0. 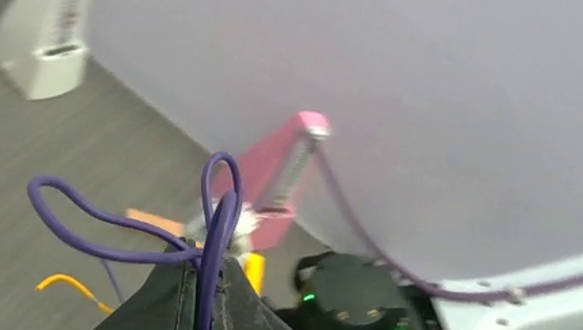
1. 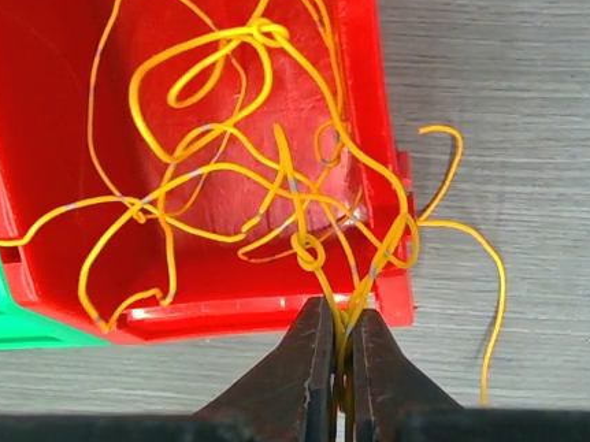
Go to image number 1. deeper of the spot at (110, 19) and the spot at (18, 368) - the spot at (18, 368)
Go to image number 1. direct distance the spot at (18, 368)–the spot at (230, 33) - 19.3 cm
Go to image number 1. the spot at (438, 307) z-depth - 24.7 cm
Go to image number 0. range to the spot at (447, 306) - 48.1 cm
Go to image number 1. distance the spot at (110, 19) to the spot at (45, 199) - 7.9 cm
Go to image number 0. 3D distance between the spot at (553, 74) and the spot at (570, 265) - 31.5 cm
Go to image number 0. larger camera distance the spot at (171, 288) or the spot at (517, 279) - the spot at (517, 279)
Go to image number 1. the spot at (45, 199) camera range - 19.2 cm
